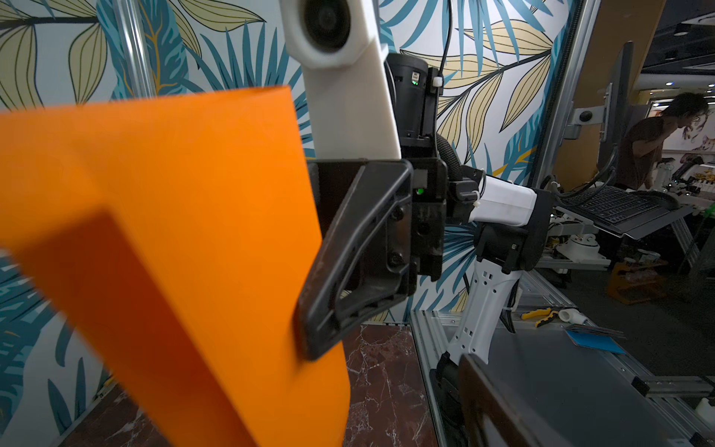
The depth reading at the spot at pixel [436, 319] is 80.8 cm.
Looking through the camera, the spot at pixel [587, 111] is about 59.1 cm away.
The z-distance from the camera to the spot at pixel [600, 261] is 111.1 cm.
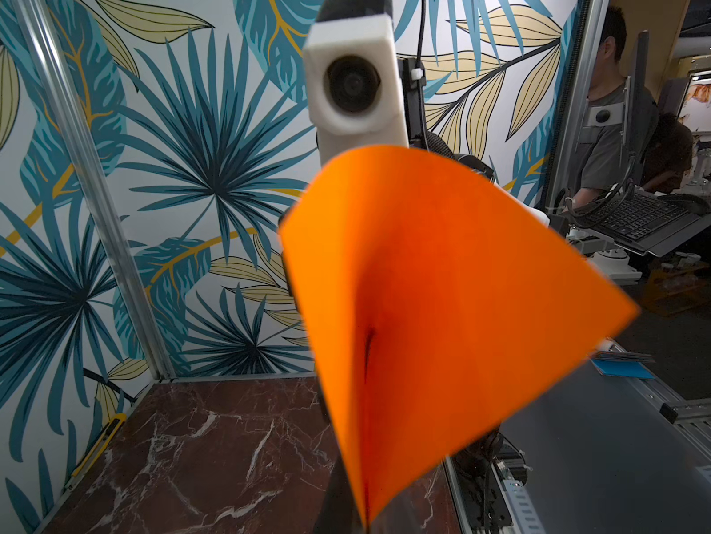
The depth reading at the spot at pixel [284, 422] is 69.1 cm.
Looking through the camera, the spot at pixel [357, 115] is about 12.0 cm away.
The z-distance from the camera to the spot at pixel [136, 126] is 63.6 cm.
